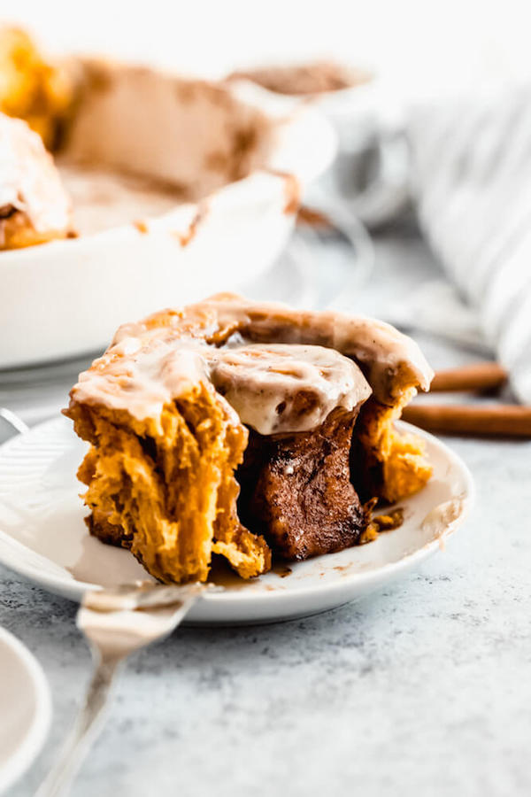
Distance of the cinnamon stick @ (470, 378) from the lens?
55.7 cm.
From this vantage point, how far off is the surface at (91, 158)?
75.1 cm.
How far does the surface at (72, 647) lie from the point of view of this shot?
39.6 cm.
The surface at (464, 103) or the surface at (289, 373), which one's closer?
The surface at (289, 373).
Estimate the true distance between the cinnamon stick @ (470, 378) and the surface at (72, 647).
21.4 cm.
distance from the surface at (91, 158) to the surface at (289, 373)?
37.0 cm.
